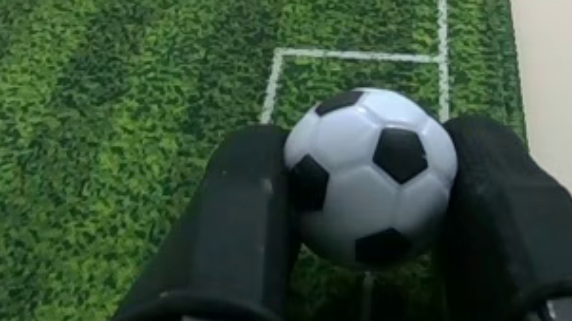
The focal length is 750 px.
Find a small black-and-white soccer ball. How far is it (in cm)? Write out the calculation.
Position in the image: (367, 177)
Endpoints: (355, 90), (393, 262)
Span in pixels = √((393 − 355)² + (262 − 90)²) = 176 px
Real span ≈ 2.1 cm
Distance from the camera = focal length × real span / span in pixels = 750 × 2.1 / 176 = 8.9 cm
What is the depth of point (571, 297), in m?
0.064
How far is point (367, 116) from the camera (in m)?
0.085
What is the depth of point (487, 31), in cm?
13.5
